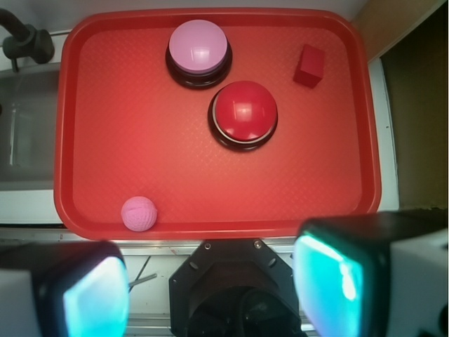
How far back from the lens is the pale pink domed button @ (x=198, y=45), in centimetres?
28.6 cm.
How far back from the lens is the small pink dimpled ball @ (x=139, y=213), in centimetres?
26.1 cm.
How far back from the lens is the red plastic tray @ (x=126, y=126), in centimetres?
30.8 cm.
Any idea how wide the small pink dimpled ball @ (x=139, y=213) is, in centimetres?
4.1 cm.
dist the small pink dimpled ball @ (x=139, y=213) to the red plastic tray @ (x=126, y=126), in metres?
0.121 m.
